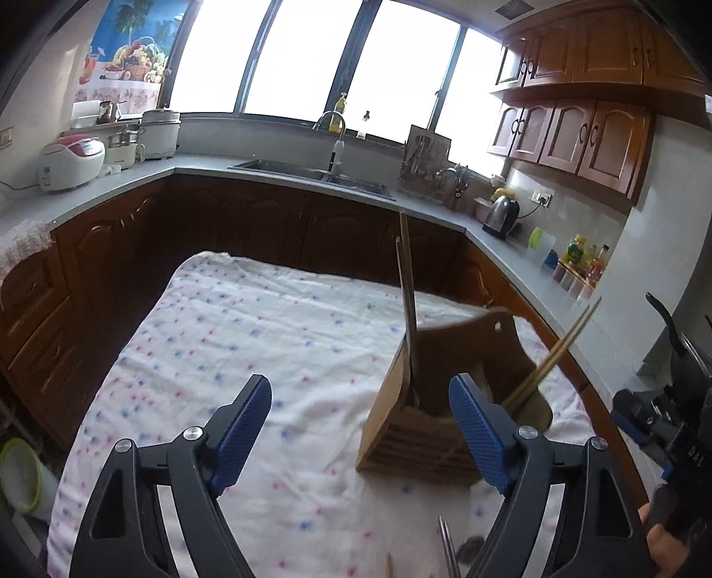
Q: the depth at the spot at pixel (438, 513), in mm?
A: 214
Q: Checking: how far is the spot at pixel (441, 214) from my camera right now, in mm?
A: 1274
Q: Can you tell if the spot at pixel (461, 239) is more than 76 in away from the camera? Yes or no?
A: no
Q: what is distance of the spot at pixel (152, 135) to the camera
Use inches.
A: 36.3
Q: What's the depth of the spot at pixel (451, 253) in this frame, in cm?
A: 126.0
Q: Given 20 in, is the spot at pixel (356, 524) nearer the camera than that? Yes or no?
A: yes
